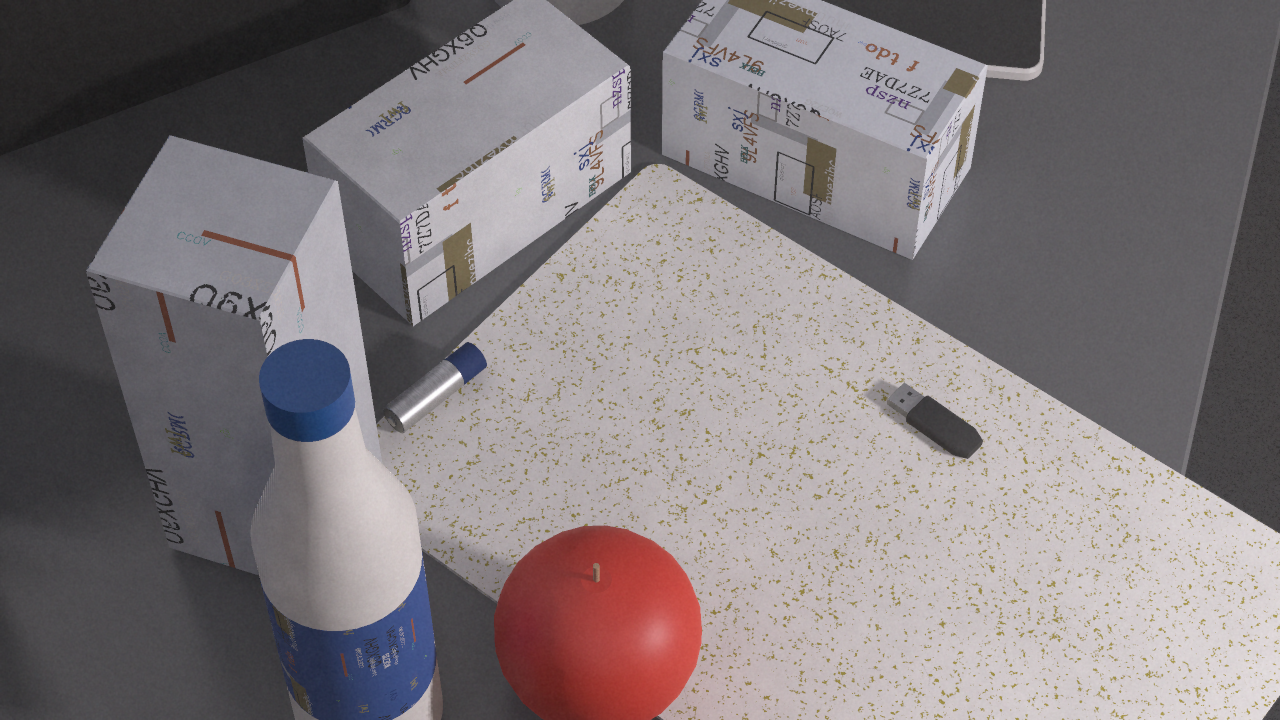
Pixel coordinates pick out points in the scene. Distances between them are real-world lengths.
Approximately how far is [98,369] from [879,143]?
0.36 meters

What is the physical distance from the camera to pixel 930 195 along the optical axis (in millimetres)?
1091

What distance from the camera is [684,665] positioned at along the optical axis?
0.93m

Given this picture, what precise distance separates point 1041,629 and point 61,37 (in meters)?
0.50

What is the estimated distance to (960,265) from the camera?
111.2 centimetres

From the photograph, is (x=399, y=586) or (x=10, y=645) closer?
(x=399, y=586)

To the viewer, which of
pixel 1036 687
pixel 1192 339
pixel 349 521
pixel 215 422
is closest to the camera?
pixel 349 521

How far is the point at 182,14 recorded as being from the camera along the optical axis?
3.612 ft

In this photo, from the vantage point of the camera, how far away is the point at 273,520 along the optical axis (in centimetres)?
83.9

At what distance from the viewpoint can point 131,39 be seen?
110.1cm

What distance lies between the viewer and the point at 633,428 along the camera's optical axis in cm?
105.5

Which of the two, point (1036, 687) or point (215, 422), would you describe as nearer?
point (215, 422)

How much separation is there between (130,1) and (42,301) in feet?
0.48

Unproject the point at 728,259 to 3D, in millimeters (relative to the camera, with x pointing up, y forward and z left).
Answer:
(46, 1111, -41)

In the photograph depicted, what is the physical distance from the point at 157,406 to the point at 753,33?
0.34 meters

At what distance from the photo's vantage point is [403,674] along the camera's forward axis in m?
0.91

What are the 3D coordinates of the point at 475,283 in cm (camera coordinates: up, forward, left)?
(3.5, 110.6, 7.6)
